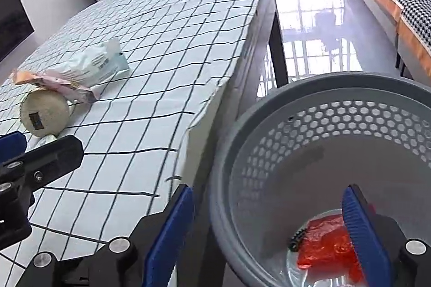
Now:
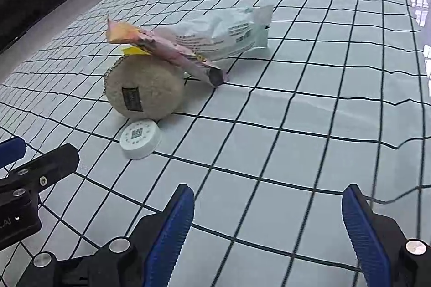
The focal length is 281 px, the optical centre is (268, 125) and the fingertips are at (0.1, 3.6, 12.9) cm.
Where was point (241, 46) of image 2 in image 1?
[105, 71]
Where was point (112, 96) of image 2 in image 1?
[25, 122]
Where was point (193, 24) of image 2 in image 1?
[69, 63]
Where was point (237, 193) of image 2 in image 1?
[94, 164]
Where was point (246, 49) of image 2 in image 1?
[111, 74]
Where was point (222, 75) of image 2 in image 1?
[95, 95]
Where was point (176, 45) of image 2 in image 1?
[57, 79]
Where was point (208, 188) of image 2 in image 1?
[79, 166]
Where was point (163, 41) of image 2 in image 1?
[48, 77]
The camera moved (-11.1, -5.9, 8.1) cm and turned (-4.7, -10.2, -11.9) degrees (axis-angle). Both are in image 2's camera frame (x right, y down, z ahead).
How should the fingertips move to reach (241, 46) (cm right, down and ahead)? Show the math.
Same point in image 1: (105, 71)
Lens distortion: too large to triangulate
Depth by eye ~ 26.6 cm
Right of the camera ~ -2.7 cm
Down from the camera ~ -7.8 cm
From the fingertips = (right, down, depth) - fingertips = (-2.7, -7.8, 26.6) - (0.1, 3.6, 12.9) = (-2.8, -11.4, 13.7) cm
Between the fingers? no
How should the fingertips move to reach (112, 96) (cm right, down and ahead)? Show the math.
Same point in image 1: (25, 122)
Lens distortion: too large to triangulate
Depth by eye ~ 21.6 cm
Right of the camera ~ -13.6 cm
Down from the camera ~ -2.5 cm
From the fingertips = (right, down, depth) - fingertips = (-13.6, -2.5, 21.6) - (0.1, 3.6, 12.9) = (-13.7, -6.1, 8.7) cm
Between the fingers? no
